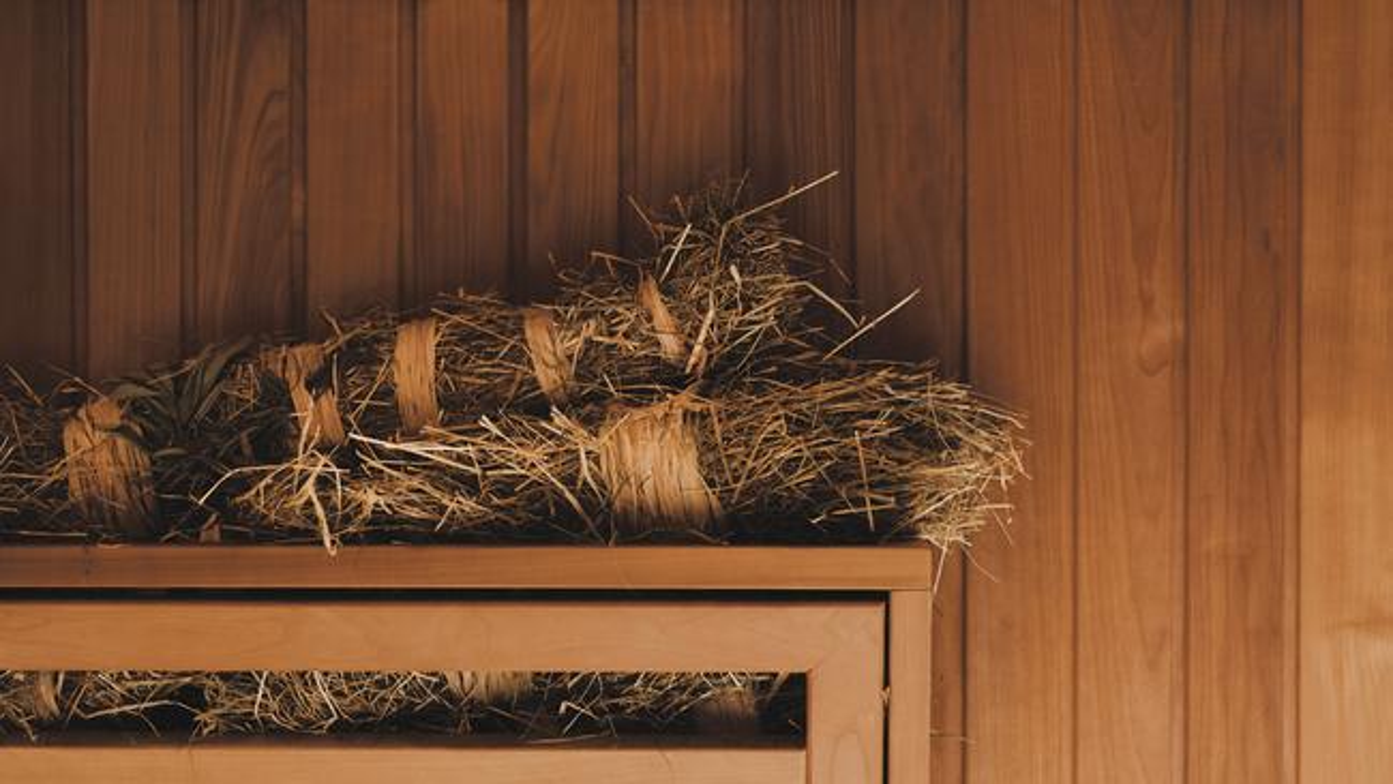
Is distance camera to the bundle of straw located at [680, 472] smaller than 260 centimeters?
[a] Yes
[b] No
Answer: [a] Yes
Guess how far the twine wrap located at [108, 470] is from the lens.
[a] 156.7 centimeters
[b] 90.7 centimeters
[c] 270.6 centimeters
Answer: [a] 156.7 centimeters
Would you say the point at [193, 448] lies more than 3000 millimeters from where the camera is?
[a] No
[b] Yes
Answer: [a] No
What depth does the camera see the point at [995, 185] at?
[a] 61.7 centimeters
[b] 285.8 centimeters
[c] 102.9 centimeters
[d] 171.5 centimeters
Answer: [d] 171.5 centimeters
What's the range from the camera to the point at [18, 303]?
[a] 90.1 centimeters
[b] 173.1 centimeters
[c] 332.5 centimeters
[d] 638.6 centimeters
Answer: [b] 173.1 centimeters
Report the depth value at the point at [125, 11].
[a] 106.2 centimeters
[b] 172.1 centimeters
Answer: [b] 172.1 centimeters
